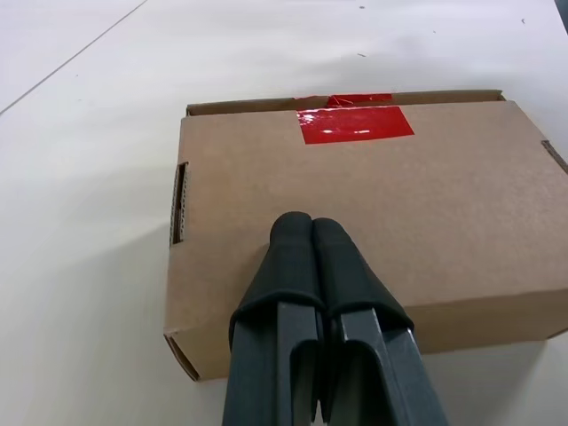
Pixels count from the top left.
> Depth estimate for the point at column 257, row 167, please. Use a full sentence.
The point at column 257, row 167 sits 123 millimeters from the camera.
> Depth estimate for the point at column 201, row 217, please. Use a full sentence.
The point at column 201, row 217 sits 109 millimeters from the camera.
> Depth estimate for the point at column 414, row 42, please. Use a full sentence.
The point at column 414, row 42 sits 306 millimeters from the camera.
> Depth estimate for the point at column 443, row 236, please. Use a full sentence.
The point at column 443, row 236 sits 105 millimeters from the camera.
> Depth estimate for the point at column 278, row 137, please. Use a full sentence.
The point at column 278, row 137 sits 133 millimeters from the camera.
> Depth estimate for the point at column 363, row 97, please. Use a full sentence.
The point at column 363, row 97 sits 149 millimeters from the camera.
